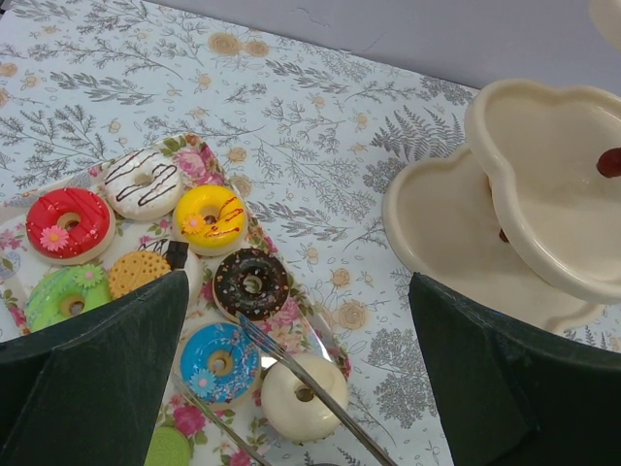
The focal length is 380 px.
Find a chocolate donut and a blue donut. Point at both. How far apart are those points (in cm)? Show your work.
Chocolate donut: pixel (246, 266), depth: about 33.6 cm
Blue donut: pixel (220, 359), depth: about 30.2 cm
Offset in the image plane: about 7.3 cm
Depth offset = 33.6 - 30.2 = 3.4 cm
Distance = sqrt(offset in the image plane^2 + depth offset^2) = sqrt(7.3^2 + 3.4^2) = 8.1 cm
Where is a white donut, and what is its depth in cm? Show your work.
Location: (143, 184)
Opposite edges: (107, 198), (178, 172)
Span in the image = sqrt((178 - 107)^2 + (198 - 172)^2) = 76 px
Physical span: about 6.6 cm
Depth = focal length * physical span / span in the image = 380 * 6.6 / 76 = 33.0 cm
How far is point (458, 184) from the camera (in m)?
0.459
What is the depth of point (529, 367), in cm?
7.3
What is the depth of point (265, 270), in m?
0.339
